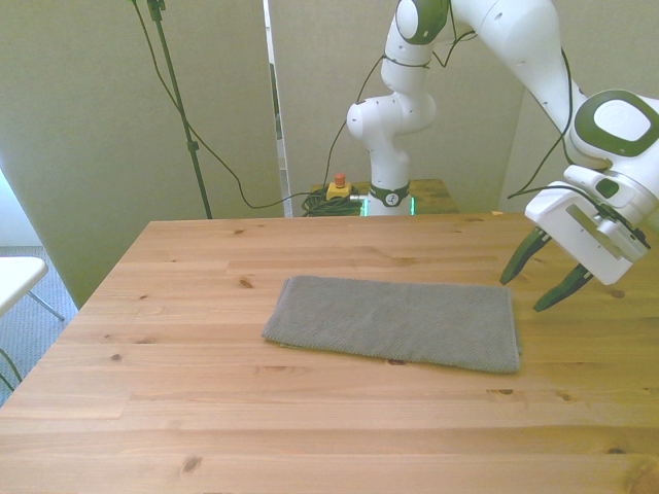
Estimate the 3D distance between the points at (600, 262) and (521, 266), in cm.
12.2
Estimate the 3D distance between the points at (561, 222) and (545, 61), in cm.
29.8
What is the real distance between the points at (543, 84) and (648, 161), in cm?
23.8
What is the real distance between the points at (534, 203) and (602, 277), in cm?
17.2
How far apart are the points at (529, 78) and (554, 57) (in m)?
0.05
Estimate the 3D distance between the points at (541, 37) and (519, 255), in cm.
35.4
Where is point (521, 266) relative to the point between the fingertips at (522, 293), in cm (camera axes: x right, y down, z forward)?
-1.7, -4.7, -3.3
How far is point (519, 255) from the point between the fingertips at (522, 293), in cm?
7.0
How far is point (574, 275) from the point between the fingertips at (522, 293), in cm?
8.3
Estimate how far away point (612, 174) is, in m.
0.59
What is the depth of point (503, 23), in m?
0.66
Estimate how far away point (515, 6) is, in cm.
64.2
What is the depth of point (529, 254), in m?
0.62
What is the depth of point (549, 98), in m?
0.72
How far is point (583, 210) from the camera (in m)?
0.59
